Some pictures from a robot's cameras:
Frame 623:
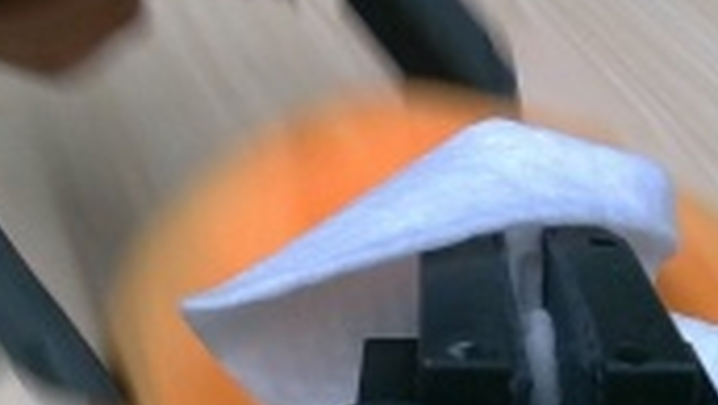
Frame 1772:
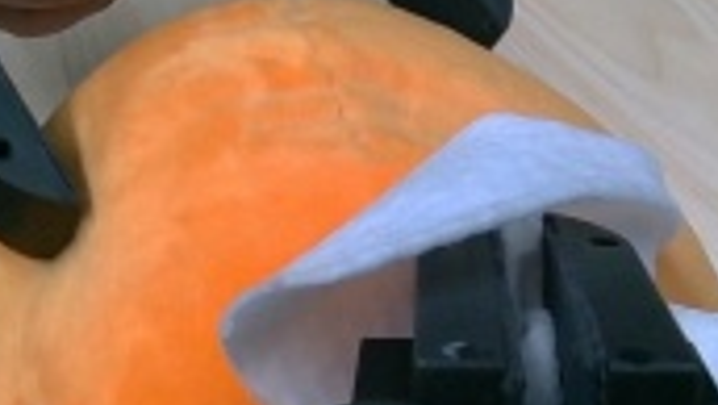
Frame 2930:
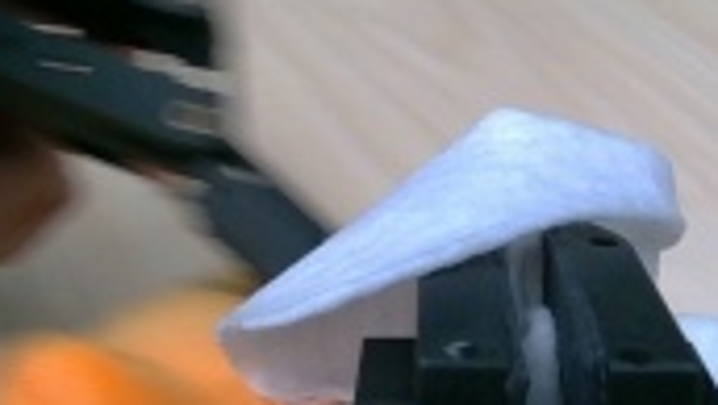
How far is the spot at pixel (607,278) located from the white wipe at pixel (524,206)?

1.6 cm.

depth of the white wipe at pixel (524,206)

10.3 cm.

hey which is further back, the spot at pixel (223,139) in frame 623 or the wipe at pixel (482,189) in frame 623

The spot at pixel (223,139) in frame 623.

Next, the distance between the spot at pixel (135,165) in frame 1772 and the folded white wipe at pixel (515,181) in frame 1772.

5.8 cm.

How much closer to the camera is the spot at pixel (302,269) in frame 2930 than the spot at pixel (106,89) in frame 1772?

3.0 cm.

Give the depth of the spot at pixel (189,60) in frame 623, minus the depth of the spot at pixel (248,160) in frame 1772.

22.9 cm.

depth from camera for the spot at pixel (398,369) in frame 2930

8.7 cm.

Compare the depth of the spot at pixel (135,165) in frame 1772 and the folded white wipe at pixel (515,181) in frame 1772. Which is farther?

The spot at pixel (135,165) in frame 1772.

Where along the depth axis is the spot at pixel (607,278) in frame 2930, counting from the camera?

9.0 cm.

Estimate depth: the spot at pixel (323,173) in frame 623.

12.2 cm.

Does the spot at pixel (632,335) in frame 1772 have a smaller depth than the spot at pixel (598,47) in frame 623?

Yep.

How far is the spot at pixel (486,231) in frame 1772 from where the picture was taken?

9.9 cm.

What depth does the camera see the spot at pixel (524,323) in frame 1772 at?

9.8 cm.

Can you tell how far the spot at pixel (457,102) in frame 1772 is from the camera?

12.4 cm.

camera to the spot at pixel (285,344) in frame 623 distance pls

10.3 cm.

